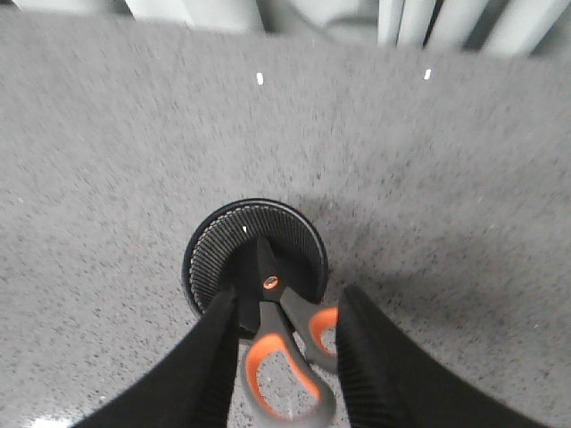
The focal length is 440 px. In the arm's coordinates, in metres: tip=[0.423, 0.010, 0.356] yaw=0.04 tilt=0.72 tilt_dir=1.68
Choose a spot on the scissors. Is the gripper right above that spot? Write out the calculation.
Scissors: pixel (282, 305)
Going straight down, the gripper lands at: (305, 343)
Error right in the image ≈ -0.013 m
Error up in the image ≈ 0.023 m
Image right, in the arm's axes = (cos(yaw), sin(yaw)) = (cos(0.04), sin(0.04)) = (0.999, 0.040)
Image up, in the arm's axes = (-sin(yaw), cos(yaw)) = (-0.040, 0.999)
Move = error right * image right + error up * image up = -0.013 * (0.999, 0.040) + 0.023 * (-0.040, 0.999) = (-0.014, 0.022) m
Target = tip + move = (0.423, 0.010) + (-0.014, 0.022) = (0.409, 0.032) m
Distance to move = sqrt((-0.014)^2 + 0.022^2) = 0.026 m
Lined up (within 0.02 m)? 0.026 >= 0.02, so no
